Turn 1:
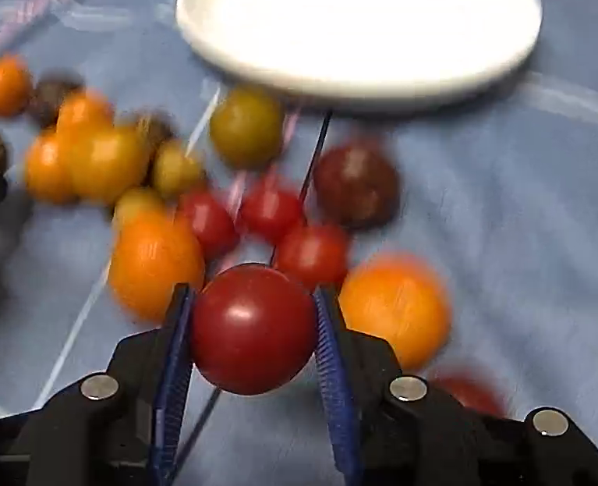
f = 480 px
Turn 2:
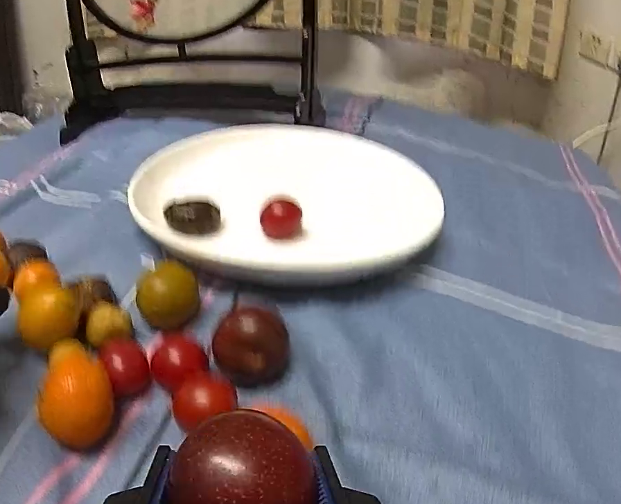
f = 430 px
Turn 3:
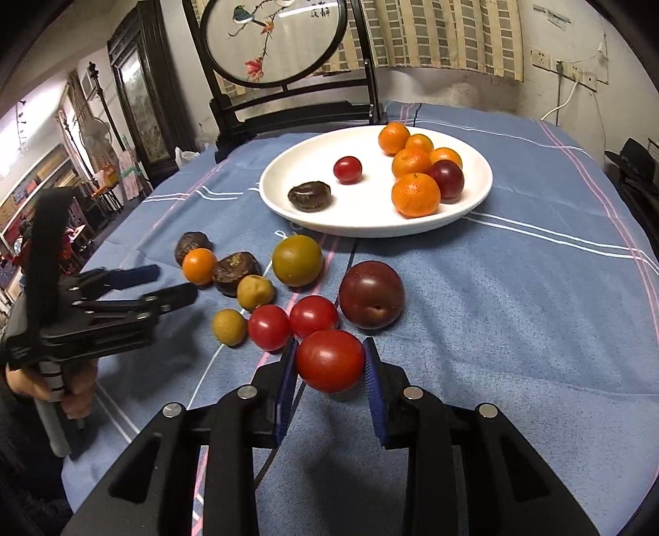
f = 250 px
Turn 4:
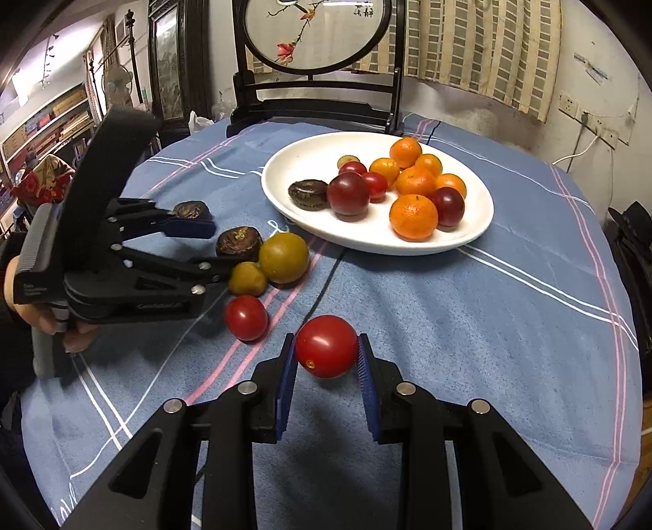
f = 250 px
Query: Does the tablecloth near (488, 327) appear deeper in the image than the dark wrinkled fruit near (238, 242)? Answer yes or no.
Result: no
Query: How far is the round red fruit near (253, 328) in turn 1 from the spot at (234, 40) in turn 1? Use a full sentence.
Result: Between the round red fruit near (253, 328) in turn 1 and the spot at (234, 40) in turn 1, the distance is 0.247 metres.
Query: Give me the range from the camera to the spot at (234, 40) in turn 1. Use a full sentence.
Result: Relative to the camera, the spot at (234, 40) in turn 1 sits at a depth of 0.296 metres.
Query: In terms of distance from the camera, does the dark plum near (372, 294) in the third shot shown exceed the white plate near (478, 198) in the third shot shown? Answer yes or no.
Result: no
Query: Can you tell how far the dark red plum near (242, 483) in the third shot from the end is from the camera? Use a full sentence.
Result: Measured from the camera, the dark red plum near (242, 483) in the third shot from the end is 0.082 metres away.
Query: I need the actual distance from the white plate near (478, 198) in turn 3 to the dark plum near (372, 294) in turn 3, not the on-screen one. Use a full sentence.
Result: The distance of the white plate near (478, 198) in turn 3 from the dark plum near (372, 294) in turn 3 is about 0.127 metres.
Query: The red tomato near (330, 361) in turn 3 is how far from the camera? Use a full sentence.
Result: The red tomato near (330, 361) in turn 3 has a depth from the camera of 0.103 metres.
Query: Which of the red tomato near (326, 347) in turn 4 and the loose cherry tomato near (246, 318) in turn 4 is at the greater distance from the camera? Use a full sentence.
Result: Of the red tomato near (326, 347) in turn 4 and the loose cherry tomato near (246, 318) in turn 4, the one sitting further away is the loose cherry tomato.
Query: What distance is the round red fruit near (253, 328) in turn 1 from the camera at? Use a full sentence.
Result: The range from the camera to the round red fruit near (253, 328) in turn 1 is 0.105 metres.
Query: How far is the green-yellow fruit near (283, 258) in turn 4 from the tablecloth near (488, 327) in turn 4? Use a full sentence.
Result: A string stretched from the green-yellow fruit near (283, 258) in turn 4 to the tablecloth near (488, 327) in turn 4 would measure 0.164 metres.
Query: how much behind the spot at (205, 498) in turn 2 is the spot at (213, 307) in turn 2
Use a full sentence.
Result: Relative to the spot at (205, 498) in turn 2, the spot at (213, 307) in turn 2 is further back by 0.180 metres.
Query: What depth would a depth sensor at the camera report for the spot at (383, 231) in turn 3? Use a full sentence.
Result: The distance from the camera to the spot at (383, 231) in turn 3 is 0.180 metres.
